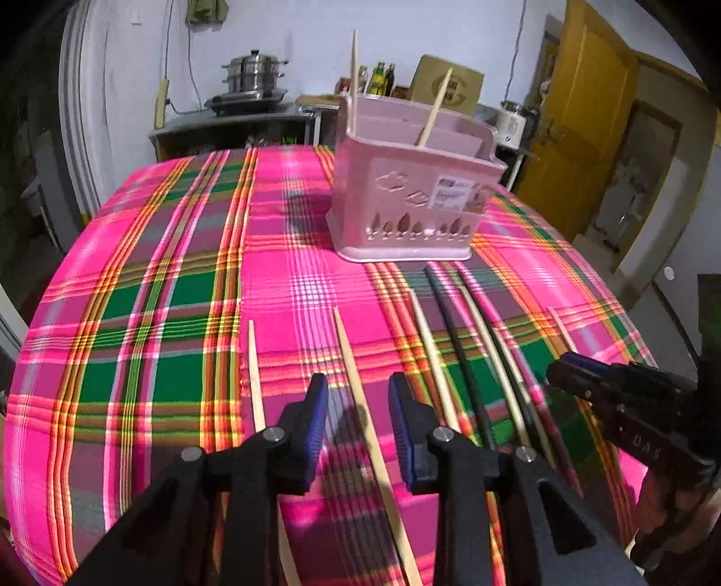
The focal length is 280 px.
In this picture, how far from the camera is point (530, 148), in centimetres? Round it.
About 107 centimeters.
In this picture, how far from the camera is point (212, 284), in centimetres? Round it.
The depth is 20 centimeters.
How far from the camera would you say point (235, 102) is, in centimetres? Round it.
Somewhere near 80 centimeters.
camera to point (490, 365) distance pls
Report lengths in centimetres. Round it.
I'd estimate 19 centimeters.
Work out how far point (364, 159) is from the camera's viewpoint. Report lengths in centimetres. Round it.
Its depth is about 18 centimeters.
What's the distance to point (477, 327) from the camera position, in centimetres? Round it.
About 21 centimeters from the camera.
